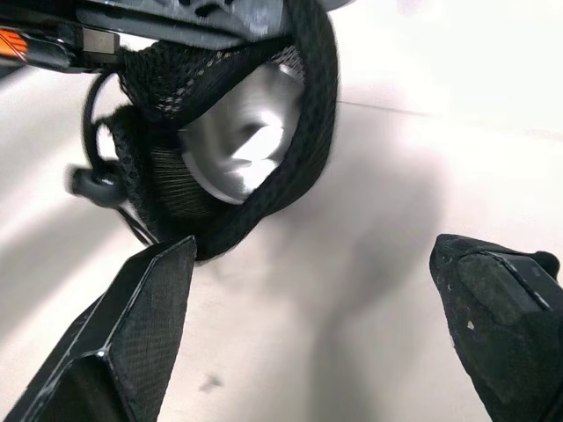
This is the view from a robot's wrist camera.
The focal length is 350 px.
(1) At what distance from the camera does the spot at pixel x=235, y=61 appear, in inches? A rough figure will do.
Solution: About 4 inches.
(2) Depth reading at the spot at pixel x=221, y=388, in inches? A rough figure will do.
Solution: That's 6 inches.
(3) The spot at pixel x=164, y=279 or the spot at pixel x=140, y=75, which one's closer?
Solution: Pretty sure it's the spot at pixel x=164, y=279.
